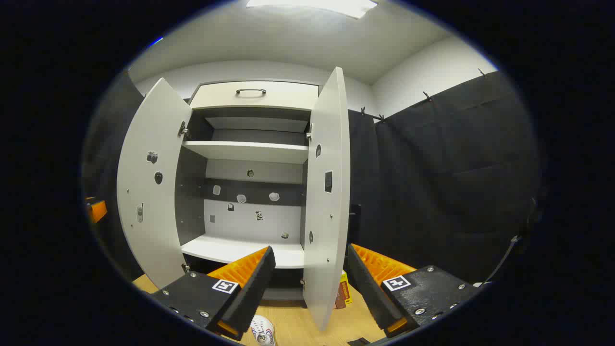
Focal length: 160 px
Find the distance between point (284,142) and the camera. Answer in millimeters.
Relative to the camera, point (284,142) sits at a depth of 791 mm.
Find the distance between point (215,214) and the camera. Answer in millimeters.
Relative to the camera, point (215,214) sits at a depth of 664 mm.
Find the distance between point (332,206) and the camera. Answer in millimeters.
Relative to the camera, point (332,206) sits at a depth of 254 mm.
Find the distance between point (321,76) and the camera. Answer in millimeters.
Relative to the camera, point (321,76) sits at a depth of 1831 mm.
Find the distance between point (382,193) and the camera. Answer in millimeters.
Relative to the camera, point (382,193) sits at a depth of 1074 mm.
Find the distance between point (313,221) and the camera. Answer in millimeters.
Relative to the camera, point (313,221) sits at a depth of 378 mm.
